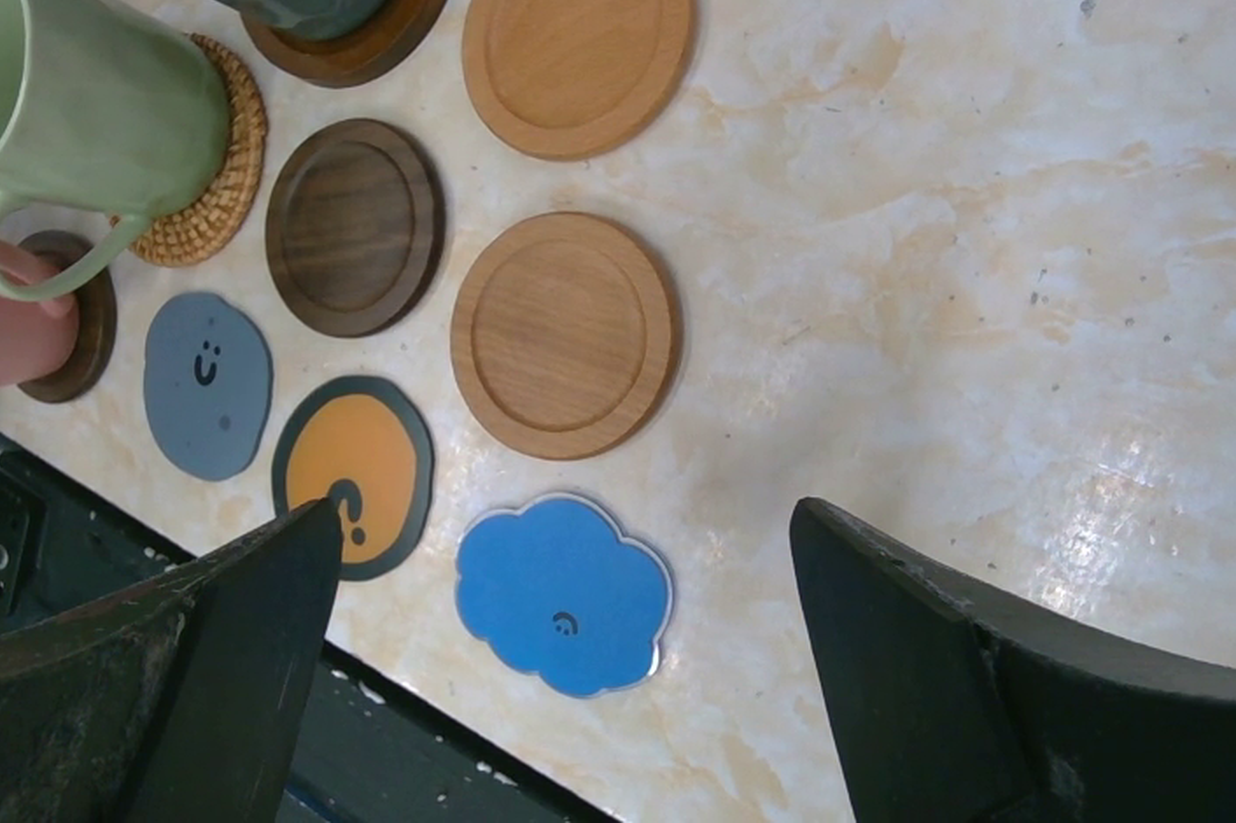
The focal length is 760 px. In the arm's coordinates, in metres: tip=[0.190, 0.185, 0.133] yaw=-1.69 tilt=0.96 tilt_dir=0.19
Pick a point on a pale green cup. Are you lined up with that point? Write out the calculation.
Pale green cup: pixel (56, 100)
Going straight down, the gripper lands at: (712, 475)
Error right in the picture ≈ -0.211 m
Error up in the picture ≈ 0.131 m
Picture right, in the arm's axes = (cos(yaw), sin(yaw)) = (cos(-1.69), sin(-1.69)) = (-0.119, -0.993)
Picture up, in the arm's axes = (-sin(yaw), cos(yaw)) = (0.993, -0.119)
Move = error right * picture right + error up * picture up = -0.211 * (-0.119, -0.993) + 0.131 * (0.993, -0.119) = (0.155, 0.194) m
Target = tip + move = (0.190, 0.185) + (0.155, 0.194) = (0.345, 0.379) m
Distance to move = sqrt(0.155^2 + 0.194^2) = 0.248 m
Lined up (within 0.02 m)? 0.248 >= 0.02, so no
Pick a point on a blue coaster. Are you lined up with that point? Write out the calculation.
Blue coaster: pixel (566, 585)
Going straight down, the gripper lands at: (712, 475)
Error right in the picture ≈ -0.055 m
Error up in the picture ≈ -0.043 m
Picture right, in the arm's axes = (cos(yaw), sin(yaw)) = (cos(-1.69), sin(-1.69)) = (-0.119, -0.993)
Picture up, in the arm's axes = (-sin(yaw), cos(yaw)) = (0.993, -0.119)
Move = error right * picture right + error up * picture up = -0.055 * (-0.119, -0.993) + (-0.043) * (0.993, -0.119) = (-0.036, 0.060) m
Target = tip + move = (0.190, 0.185) + (-0.036, 0.060) = (0.154, 0.245) m
Distance to move = sqrt((-0.036)^2 + 0.060^2) = 0.070 m
Lined up (within 0.02 m)? 0.070 >= 0.02, so no
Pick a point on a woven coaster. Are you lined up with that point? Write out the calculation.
Woven coaster: pixel (189, 235)
Going straight down, the gripper lands at: (712, 475)
Error right in the picture ≈ -0.242 m
Error up in the picture ≈ 0.105 m
Picture right, in the arm's axes = (cos(yaw), sin(yaw)) = (cos(-1.69), sin(-1.69)) = (-0.119, -0.993)
Picture up, in the arm's axes = (-sin(yaw), cos(yaw)) = (0.993, -0.119)
Move = error right * picture right + error up * picture up = -0.242 * (-0.119, -0.993) + 0.105 * (0.993, -0.119) = (0.133, 0.228) m
Target = tip + move = (0.190, 0.185) + (0.133, 0.228) = (0.323, 0.413) m
Distance to move = sqrt(0.133^2 + 0.228^2) = 0.264 m
Lined up (within 0.02 m)? 0.264 >= 0.02, so no
